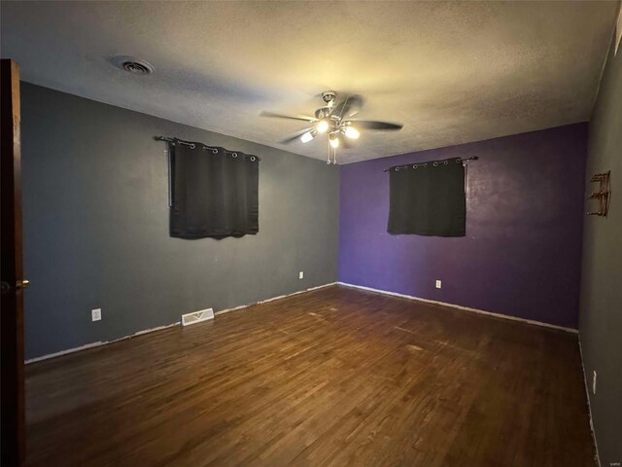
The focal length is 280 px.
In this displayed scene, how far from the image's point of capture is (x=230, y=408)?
189 centimetres

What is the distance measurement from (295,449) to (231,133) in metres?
3.43

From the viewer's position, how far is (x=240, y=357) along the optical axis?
259cm

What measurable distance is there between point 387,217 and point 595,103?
109 inches

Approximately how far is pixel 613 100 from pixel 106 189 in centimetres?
397

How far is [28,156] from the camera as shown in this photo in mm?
2359

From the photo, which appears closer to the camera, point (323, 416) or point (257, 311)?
point (323, 416)

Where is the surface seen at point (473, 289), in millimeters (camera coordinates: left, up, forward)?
(-2282, -783, 3924)

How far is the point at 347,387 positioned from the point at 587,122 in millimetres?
3807

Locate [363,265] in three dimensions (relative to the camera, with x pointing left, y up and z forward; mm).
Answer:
(-980, -584, 5180)

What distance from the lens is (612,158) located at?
5.13 ft

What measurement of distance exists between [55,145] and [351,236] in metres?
4.29

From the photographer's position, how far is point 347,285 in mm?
5434

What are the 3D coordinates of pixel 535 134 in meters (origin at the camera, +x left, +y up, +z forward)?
(-2.74, 1.21, 3.43)

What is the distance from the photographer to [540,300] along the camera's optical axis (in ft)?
11.2

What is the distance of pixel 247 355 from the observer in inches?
103

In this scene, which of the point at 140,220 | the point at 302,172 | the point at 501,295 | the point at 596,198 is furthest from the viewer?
the point at 302,172

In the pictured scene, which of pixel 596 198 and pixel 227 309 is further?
pixel 227 309

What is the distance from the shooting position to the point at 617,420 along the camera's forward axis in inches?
45.6

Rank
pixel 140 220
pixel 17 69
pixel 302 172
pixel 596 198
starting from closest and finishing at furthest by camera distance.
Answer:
1. pixel 17 69
2. pixel 596 198
3. pixel 140 220
4. pixel 302 172

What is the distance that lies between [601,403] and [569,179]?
2.70m

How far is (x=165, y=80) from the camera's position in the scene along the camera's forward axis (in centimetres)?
227
